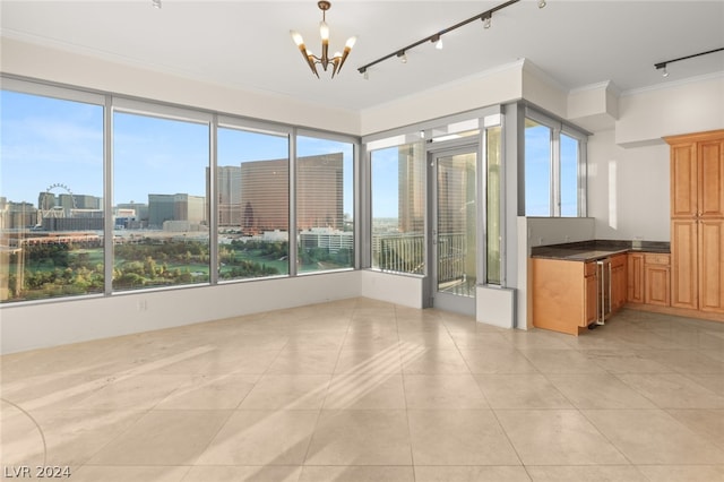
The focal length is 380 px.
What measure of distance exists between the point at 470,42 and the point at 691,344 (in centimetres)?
400

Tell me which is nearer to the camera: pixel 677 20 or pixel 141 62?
pixel 677 20

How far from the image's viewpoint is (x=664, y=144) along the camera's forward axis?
5.61 m

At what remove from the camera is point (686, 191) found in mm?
5137

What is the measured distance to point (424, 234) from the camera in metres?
5.98

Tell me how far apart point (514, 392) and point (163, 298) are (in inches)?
163

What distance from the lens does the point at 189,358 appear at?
3729mm

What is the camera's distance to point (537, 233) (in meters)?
4.94

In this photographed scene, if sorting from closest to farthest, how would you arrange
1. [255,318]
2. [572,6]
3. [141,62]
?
1. [572,6]
2. [141,62]
3. [255,318]

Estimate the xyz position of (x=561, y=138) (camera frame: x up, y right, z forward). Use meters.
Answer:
(1.56, 3.04, 5.78)

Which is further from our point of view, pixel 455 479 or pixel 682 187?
pixel 682 187

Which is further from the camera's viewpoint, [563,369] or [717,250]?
[717,250]

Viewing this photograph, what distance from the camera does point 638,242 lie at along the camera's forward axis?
588 centimetres

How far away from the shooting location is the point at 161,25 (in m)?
3.68

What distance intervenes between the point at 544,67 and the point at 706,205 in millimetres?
2841

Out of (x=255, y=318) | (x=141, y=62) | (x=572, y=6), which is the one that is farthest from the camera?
(x=255, y=318)

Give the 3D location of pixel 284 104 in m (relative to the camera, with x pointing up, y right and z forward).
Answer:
(2.05, -1.16, 5.71)

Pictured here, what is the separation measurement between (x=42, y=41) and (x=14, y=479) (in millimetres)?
4085

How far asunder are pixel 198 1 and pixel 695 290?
6.71 metres

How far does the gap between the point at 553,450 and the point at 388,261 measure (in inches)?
176

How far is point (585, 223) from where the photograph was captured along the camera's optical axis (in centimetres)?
611

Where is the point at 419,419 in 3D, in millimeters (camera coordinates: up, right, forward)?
(-1196, 383, 2551)

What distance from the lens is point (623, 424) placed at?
8.09 ft
